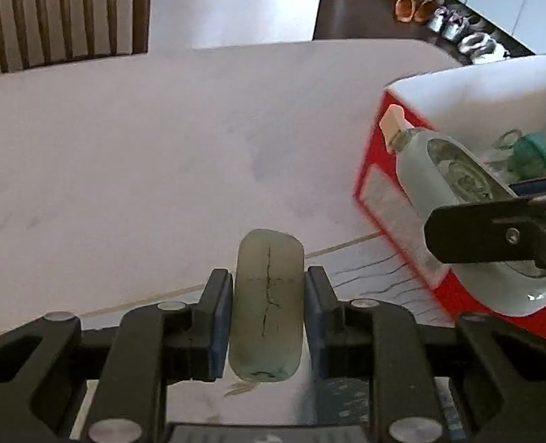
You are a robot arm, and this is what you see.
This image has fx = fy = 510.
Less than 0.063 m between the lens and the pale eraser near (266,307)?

No

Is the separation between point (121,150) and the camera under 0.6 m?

Yes

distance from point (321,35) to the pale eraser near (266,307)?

2.27 m

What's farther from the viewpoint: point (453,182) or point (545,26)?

Point (545,26)

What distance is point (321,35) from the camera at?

2.23 m

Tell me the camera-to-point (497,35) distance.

2.23 m

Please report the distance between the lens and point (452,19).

2.33 m

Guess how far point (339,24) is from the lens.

2.34 m

